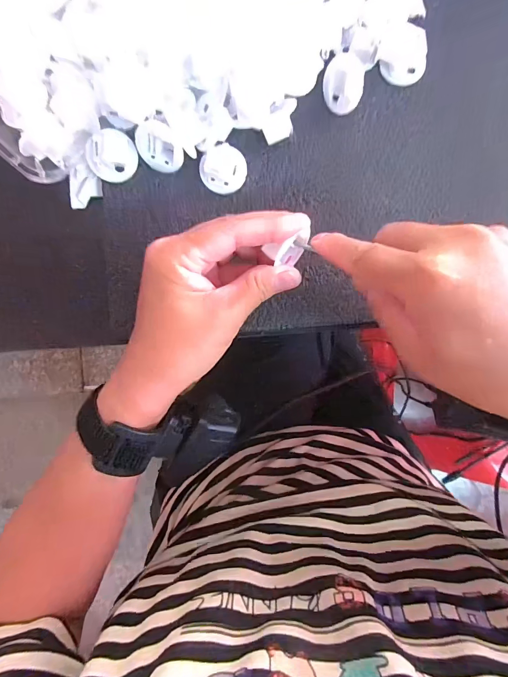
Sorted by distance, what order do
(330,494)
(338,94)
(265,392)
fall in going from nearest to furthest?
(338,94) → (330,494) → (265,392)

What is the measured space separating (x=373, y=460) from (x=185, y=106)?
33.7 centimetres

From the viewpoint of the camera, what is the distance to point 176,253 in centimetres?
19.1

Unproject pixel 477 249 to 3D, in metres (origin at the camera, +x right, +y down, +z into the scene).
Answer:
(0.095, -0.038, 0.152)

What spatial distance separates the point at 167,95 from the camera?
23.4 cm

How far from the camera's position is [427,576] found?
0.216 meters

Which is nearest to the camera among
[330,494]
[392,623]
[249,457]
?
[392,623]

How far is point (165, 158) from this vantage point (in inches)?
9.70

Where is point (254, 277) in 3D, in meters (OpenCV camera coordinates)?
(0.000, -0.036, 0.212)

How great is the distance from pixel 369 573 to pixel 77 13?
38.4cm

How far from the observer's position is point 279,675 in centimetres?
17.1

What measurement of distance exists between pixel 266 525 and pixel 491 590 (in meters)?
0.144

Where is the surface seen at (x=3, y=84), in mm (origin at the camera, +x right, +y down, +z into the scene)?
(-145, -147, 206)

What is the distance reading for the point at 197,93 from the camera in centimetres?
23.8

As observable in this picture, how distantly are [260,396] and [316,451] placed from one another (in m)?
0.082

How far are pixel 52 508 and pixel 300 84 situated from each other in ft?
1.069

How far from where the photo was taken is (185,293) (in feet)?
0.640

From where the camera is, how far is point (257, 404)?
0.385 m

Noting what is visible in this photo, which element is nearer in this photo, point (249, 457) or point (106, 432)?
point (106, 432)

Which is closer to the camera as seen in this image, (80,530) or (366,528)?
(80,530)

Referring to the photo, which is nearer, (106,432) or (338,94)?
(106,432)

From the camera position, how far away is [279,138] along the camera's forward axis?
0.825 feet

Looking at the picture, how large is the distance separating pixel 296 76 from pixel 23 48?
0.552 ft
